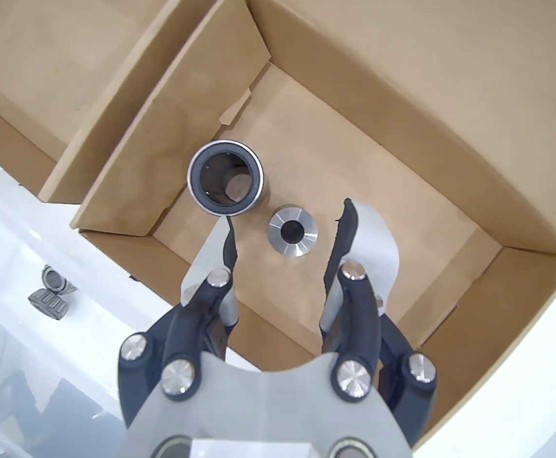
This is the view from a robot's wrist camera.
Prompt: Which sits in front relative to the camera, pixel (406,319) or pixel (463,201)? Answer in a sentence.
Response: Pixel (463,201) is nearer the lens.

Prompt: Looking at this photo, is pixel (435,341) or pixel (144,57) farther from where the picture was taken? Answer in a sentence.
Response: That's pixel (435,341).

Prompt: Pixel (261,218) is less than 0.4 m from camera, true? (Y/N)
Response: Y

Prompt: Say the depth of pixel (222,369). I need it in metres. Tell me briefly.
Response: 0.062 m or so.

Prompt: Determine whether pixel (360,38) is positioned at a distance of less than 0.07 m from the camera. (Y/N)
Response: N

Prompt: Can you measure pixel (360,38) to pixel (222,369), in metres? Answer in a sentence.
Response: My estimate is 0.179 m.

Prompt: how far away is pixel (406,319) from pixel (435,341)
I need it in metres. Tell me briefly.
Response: About 0.032 m apart.

